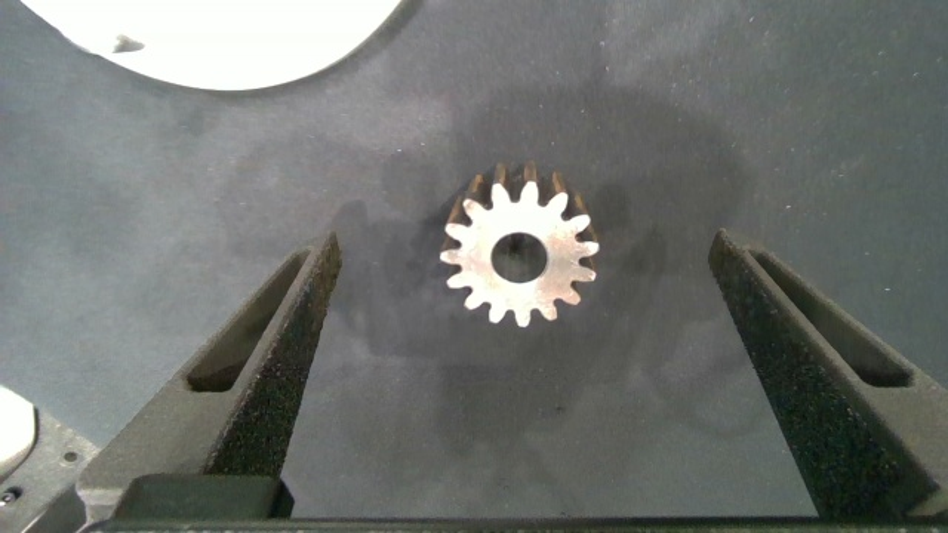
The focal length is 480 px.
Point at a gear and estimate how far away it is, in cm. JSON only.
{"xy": [501, 219], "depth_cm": 12.4}
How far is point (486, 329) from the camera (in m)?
0.168
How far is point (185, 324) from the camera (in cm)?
17.7
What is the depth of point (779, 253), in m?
0.148
